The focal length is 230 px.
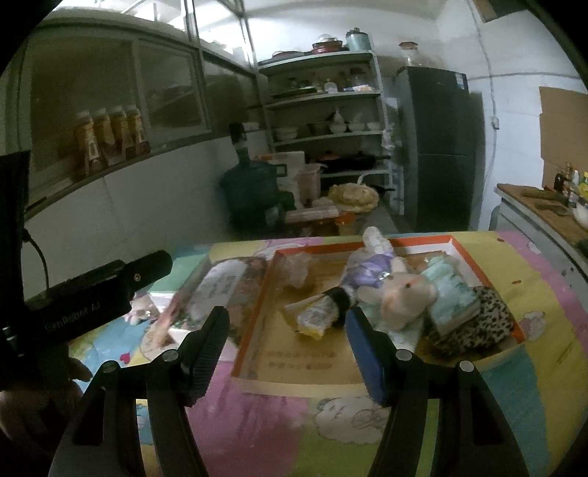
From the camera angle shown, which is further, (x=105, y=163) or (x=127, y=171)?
(x=127, y=171)

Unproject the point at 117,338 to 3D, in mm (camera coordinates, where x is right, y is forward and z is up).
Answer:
(-290, 278, -147)

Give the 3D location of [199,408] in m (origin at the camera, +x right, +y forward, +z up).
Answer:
(-0.092, 0.177, -0.161)

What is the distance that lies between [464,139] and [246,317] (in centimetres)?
201.7

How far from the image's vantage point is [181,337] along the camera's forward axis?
0.22 metres

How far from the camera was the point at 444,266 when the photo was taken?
20.7 centimetres

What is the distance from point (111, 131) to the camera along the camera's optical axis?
0.40 meters

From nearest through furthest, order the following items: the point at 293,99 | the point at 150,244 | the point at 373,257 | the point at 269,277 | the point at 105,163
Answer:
1. the point at 373,257
2. the point at 269,277
3. the point at 105,163
4. the point at 150,244
5. the point at 293,99

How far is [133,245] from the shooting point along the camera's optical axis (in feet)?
1.71

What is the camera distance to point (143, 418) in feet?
0.53

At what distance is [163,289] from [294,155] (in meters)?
1.15

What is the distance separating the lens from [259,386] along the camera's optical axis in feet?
0.57

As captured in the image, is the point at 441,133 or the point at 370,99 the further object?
the point at 370,99

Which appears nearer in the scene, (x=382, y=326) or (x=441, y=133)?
(x=382, y=326)

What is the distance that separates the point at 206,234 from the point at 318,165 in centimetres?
87.3

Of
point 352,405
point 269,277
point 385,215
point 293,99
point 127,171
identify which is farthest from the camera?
point 293,99

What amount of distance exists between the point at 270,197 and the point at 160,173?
514mm

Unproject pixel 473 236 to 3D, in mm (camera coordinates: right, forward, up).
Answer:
(358, 334, 28)

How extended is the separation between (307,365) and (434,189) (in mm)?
1875

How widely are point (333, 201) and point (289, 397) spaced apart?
1190 millimetres

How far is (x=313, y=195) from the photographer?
1.44 metres

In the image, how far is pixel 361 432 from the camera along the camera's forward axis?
13.6cm

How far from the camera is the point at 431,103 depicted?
1.16 m
